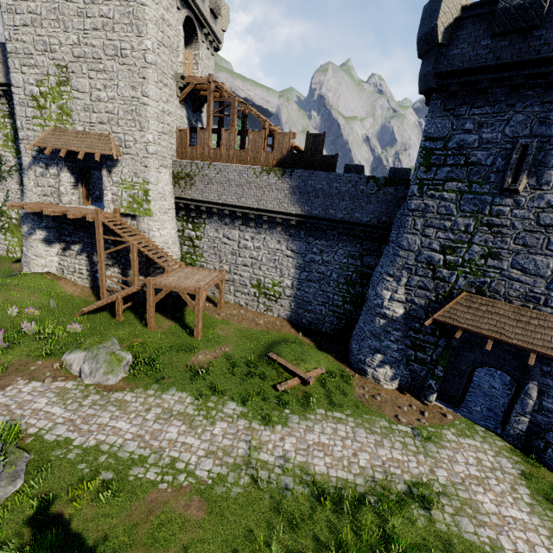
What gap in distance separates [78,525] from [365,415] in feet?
34.7

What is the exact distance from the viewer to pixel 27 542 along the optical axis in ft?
22.7

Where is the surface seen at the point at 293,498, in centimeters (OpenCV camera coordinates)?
(53, 694, 862)

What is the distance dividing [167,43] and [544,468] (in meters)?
28.9

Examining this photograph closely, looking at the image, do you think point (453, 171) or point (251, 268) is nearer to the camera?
point (453, 171)

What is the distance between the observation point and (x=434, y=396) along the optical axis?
1349 cm

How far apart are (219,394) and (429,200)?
1290 centimetres

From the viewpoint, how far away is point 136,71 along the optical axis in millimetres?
16500

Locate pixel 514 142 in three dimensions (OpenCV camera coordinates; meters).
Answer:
(8.99, -5.07, 10.44)

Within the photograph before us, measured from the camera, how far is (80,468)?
8.77 meters

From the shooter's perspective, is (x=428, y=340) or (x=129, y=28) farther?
(x=129, y=28)

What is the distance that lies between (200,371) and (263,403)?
355cm

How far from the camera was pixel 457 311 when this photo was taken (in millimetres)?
11969

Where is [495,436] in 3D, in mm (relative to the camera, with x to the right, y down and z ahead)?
(9543, 6983, 12047)

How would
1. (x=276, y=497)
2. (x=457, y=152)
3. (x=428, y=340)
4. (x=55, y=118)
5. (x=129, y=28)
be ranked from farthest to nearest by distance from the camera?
1. (x=55, y=118)
2. (x=129, y=28)
3. (x=428, y=340)
4. (x=457, y=152)
5. (x=276, y=497)

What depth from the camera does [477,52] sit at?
10320 mm

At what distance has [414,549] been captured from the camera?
741 centimetres

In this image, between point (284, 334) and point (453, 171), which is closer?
point (453, 171)

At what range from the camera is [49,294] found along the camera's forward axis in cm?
1884

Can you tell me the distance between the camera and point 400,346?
46.3ft

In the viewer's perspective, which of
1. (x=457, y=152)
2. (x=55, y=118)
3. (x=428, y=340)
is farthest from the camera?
(x=55, y=118)

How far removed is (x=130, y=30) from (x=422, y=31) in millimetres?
15719

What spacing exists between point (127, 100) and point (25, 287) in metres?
13.8
